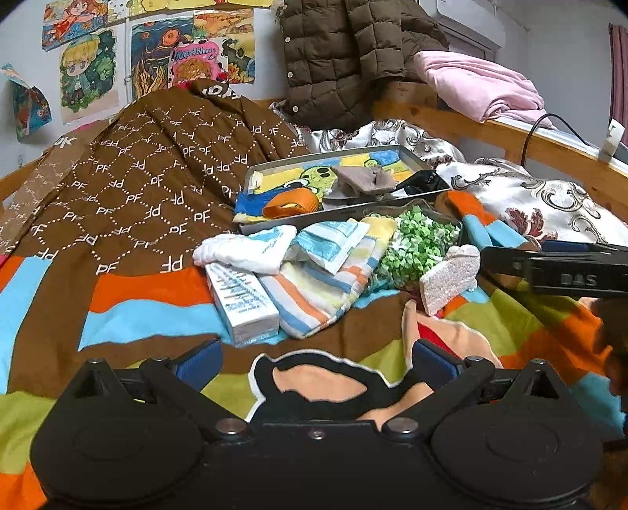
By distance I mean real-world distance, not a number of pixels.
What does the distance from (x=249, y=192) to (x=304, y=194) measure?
138mm

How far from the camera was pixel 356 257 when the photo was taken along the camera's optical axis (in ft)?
1.048

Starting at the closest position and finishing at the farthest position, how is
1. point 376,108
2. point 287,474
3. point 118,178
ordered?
1. point 287,474
2. point 118,178
3. point 376,108

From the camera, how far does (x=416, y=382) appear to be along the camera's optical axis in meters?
0.217

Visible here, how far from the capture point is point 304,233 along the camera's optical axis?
0.348 m

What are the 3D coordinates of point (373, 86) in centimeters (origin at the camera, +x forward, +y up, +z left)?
(77.9, 57.5, -17.0)

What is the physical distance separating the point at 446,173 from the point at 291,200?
30.3cm

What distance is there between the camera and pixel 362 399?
231mm

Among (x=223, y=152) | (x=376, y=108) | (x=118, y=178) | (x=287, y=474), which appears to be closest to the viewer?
(x=287, y=474)

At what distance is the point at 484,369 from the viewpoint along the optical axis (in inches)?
3.29

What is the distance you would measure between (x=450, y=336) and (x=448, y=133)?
56.3 centimetres

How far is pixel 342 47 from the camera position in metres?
0.742

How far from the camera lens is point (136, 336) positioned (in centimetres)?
25.1

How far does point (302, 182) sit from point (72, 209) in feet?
1.528

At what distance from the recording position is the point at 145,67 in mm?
805

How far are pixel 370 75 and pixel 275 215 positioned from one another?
0.539 metres

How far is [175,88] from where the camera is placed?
741mm

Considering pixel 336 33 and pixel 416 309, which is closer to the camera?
pixel 416 309

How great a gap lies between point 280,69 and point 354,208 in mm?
1049

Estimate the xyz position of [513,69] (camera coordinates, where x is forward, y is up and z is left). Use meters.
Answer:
(1.720, 1.805, -1.736)

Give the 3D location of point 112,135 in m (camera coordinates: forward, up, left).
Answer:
(0.579, 0.363, 0.553)

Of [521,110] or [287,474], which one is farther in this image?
[521,110]

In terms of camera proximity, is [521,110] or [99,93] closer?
[521,110]
